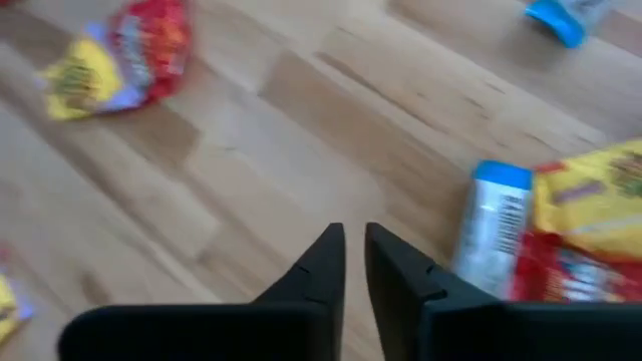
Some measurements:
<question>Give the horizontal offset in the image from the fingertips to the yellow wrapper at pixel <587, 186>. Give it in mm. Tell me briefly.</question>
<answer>My estimate is 129 millimeters to the right.</answer>
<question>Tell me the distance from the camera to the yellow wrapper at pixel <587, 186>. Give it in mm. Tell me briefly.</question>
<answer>173 millimeters from the camera.</answer>
